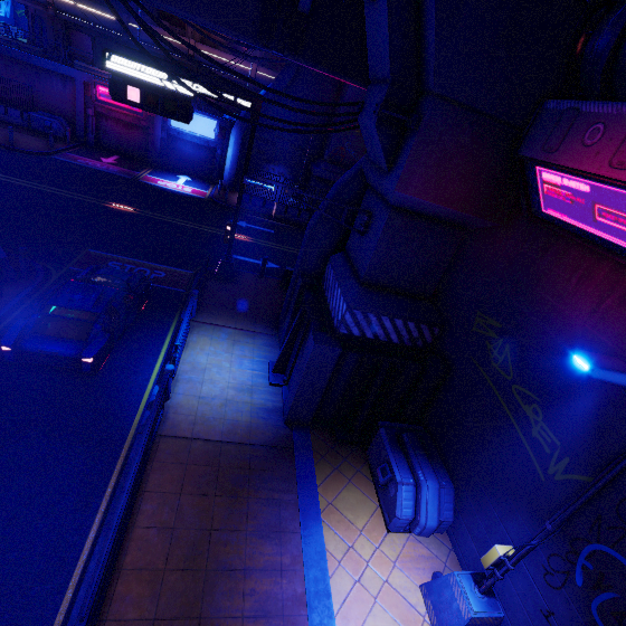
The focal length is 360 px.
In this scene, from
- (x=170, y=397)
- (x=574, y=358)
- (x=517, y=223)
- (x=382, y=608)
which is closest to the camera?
(x=574, y=358)

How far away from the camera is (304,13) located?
9477mm

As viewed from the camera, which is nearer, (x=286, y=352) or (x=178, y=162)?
(x=286, y=352)

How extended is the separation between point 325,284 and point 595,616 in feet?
28.7

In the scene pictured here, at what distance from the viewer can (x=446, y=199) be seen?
7580 millimetres

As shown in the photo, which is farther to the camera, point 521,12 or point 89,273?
point 89,273

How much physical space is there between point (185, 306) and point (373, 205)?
7.89m

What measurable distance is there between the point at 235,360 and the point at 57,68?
27.5m

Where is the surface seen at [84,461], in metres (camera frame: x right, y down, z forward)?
(-4.83, 3.14, 7.58)

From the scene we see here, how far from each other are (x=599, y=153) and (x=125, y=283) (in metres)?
11.8

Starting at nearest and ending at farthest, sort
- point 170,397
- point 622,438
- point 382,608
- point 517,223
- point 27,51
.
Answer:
point 622,438 < point 382,608 < point 517,223 < point 170,397 < point 27,51

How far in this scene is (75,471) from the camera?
7.35m

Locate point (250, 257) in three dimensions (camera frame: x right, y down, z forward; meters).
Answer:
(-3.32, -2.95, 19.25)

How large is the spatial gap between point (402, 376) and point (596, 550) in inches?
198

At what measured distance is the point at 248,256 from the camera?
1930cm

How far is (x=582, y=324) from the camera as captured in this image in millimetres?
6281

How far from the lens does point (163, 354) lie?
11.0 meters

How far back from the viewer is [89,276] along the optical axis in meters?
10.5

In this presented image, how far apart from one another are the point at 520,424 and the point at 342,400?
14.2 ft

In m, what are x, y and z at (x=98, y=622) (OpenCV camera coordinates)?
(-3.25, 4.70, 5.40)

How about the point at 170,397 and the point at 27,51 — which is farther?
the point at 27,51

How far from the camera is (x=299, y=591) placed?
6.50 meters

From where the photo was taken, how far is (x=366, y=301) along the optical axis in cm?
879
